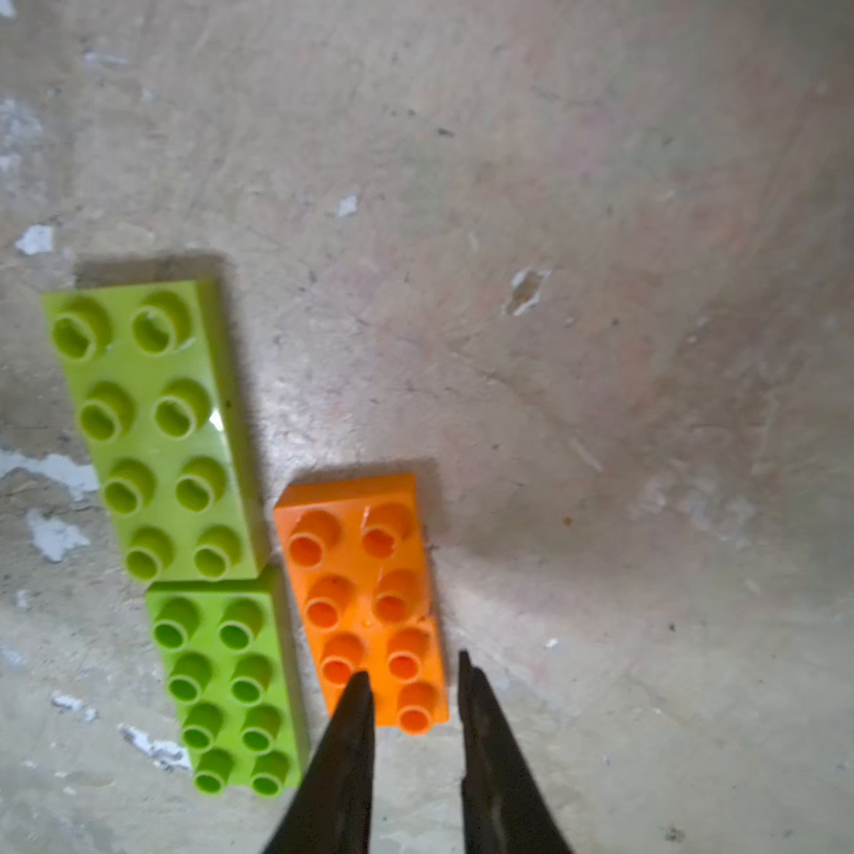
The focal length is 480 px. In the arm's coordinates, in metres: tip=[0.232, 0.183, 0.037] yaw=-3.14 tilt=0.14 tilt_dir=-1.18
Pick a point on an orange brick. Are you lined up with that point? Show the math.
Orange brick: at (351, 524)
Going straight down, the gripper lands at: (419, 627)
Error right in the picture ≈ -0.016 m
Error up in the picture ≈ 0.024 m
Picture right, in the arm's axes = (cos(yaw), sin(yaw)) = (cos(-3.14), sin(-3.14)) = (-1.000, -0.002)
Picture up, in the arm's axes = (-sin(yaw), cos(yaw)) = (0.002, -1.000)
Move = error right · picture right + error up · picture up = -0.016 · (-1.000, -0.002) + 0.024 · (0.002, -1.000) = (0.016, -0.024) m
Goal = tip + move = (0.232, 0.183) + (0.016, -0.024) = (0.248, 0.159) m
Distance to move = √(0.016² + (-0.024)²) = 0.029 m
Lined up (within 0.02 m)? 0.029 ≥ 0.02, so no
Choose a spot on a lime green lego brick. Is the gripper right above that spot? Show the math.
Lime green lego brick: at (140, 348)
Going straight down, the gripper lands at: (419, 627)
Error right in the picture ≈ -0.054 m
Error up in the picture ≈ 0.061 m
Picture right, in the arm's axes = (cos(yaw), sin(yaw)) = (cos(-3.14), sin(-3.14)) = (-1.000, -0.002)
Picture up, in the arm's axes = (-sin(yaw), cos(yaw)) = (0.002, -1.000)
Move = error right · picture right + error up · picture up = -0.054 · (-1.000, -0.002) + 0.061 · (0.002, -1.000) = (0.054, -0.061) m
Goal = tip + move = (0.232, 0.183) + (0.054, -0.061) = (0.286, 0.122) m
Distance to move = √(0.054² + (-0.061)²) = 0.081 m
Lined up (within 0.02 m)? 0.081 ≥ 0.02, so no
